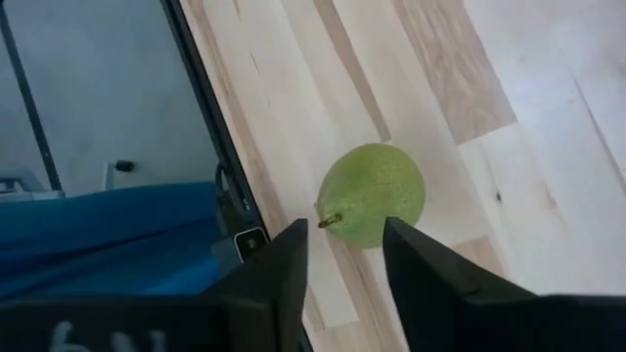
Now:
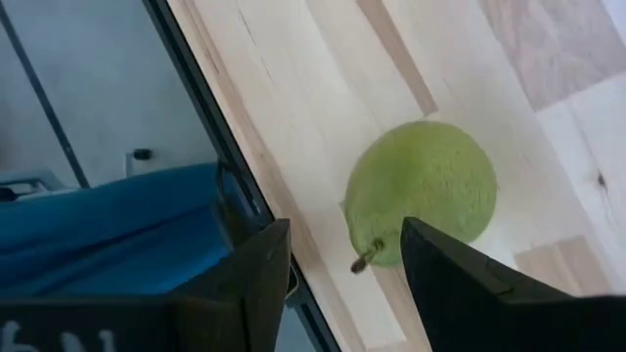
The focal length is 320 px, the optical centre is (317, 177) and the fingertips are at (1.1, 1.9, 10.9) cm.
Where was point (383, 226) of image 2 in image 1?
[342, 204]
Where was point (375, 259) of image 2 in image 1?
[331, 227]
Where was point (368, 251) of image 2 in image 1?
[327, 219]
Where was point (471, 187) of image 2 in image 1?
[405, 188]
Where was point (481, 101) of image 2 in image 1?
[421, 134]
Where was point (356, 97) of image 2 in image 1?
[333, 123]
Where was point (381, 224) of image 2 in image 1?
[341, 202]
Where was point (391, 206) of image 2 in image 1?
[349, 193]
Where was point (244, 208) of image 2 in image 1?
[238, 206]
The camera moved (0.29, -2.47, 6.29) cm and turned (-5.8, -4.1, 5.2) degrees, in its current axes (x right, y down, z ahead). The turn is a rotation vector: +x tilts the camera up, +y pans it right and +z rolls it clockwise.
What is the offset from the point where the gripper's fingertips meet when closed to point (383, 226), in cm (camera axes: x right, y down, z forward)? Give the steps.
Same point in image 1: (342, 204)
Lens distortion: small
Corrected for the turn = (342, 204) rotated by (5.8, 4.1, -5.2) degrees = (366, 168)
Shift in y = 168 - 226 = -58 px
Pixels from centre = 168 - 177 = -9 px
Depth = (focal length * move down - pixels from centre * move ahead) / shift = (320 * (-2.47) - (-9) * 6.29) / (-58) = (-790.4 - (-56.61)) / (-58) = -733.79 / (-58) = 12.7 cm
Right of the camera = (x - centre x) * depth / focal length = (383 - 317) * 12.7 / 320 = 2.6 cm
Down from the camera = (y - centre y) * depth / focal length = (226 - 177) * 12.7 / 320 = 1.9 cm
Offset = (right, down, depth) - fingertips = (2.6, 1.9, 12.7) - (1.1, 1.9, 10.9) = (1.5, 0.0, 1.8) cm
Between the fingers? no
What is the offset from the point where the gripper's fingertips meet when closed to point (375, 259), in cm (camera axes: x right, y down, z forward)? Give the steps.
Same point in image 1: (331, 227)
Lens distortion: small
Corrected for the turn = (331, 227) rotated by (5.8, 4.1, -5.2) degrees = (357, 192)
Shift in y = 192 - 259 = -67 px
Pixels from centre = 192 - 177 = 15 px
Depth = (focal length * move down - pixels from centre * move ahead) / shift = (320 * (-2.47) - 15 * 6.29) / (-67) = (-790.4 - 94.35) / (-67) = -884.75 / (-67) = 13.2 cm
Right of the camera = (x - centre x) * depth / focal length = (375 - 317) * 13.2 / 320 = 2.4 cm
Down from the camera = (y - centre y) * depth / focal length = (259 - 177) * 13.2 / 320 = 3.4 cm
Offset = (right, down, depth) - fingertips = (2.4, 3.4, 13.2) - (1.1, 1.9, 10.9) = (1.3, 1.5, 2.3) cm
Between the fingers? no
